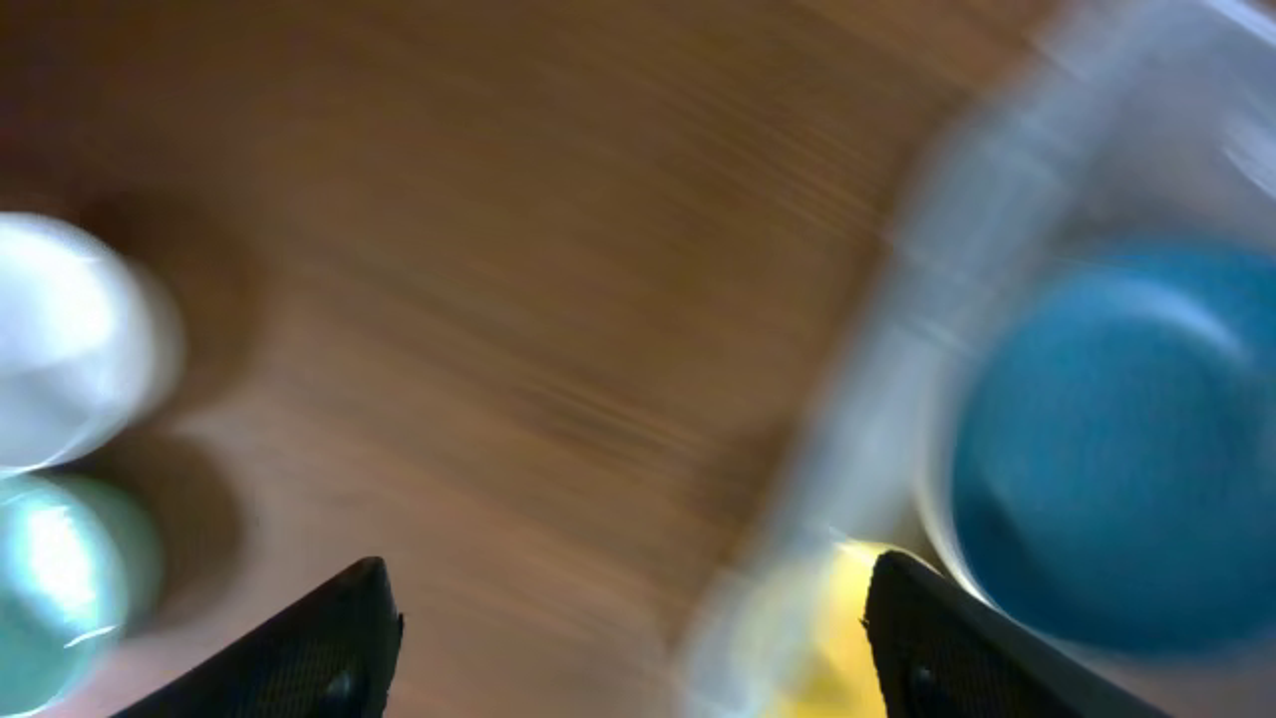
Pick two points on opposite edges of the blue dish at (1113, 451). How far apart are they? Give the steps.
True size ~ 21.5 cm
Edge pixels: (1113, 254), (1113, 649)
Apparent size = 649 - 254 = 395 px
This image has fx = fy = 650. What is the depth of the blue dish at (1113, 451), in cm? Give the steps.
Distance from the camera = focal length * true size / apparent size = 650 * 21.5 / 395 = 35.4 cm
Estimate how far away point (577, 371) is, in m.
0.360
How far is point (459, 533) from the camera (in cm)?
36.1
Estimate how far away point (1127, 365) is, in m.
0.343
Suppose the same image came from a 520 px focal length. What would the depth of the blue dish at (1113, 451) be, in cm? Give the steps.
Distance from the camera = focal length * true size / apparent size = 520 * 21.5 / 395 = 28.3 cm
